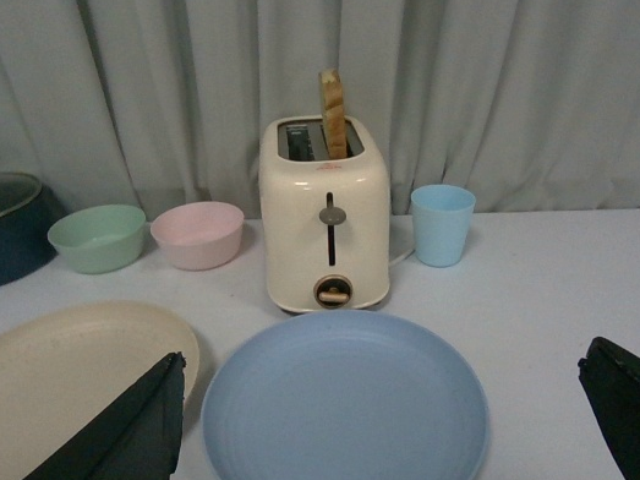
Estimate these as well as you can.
Q1. Along the viewing direction, how far away is the blue plate seen at (345, 416) in centimetres? Number only.
A1. 40.1

Q2. Please report how much more distance separates the camera from the spot at (11, 99) than from the spot at (286, 239). [centimetres] Number only.
A2. 13.9

Q3. Which object has the greater depth, the beige plate seen at (48, 394) or the spot at (63, 148)?
A3. spot at (63, 148)

Q4. nearer the camera? the spot at (169, 387) or the spot at (94, 246)
A4. spot at (169, 387)

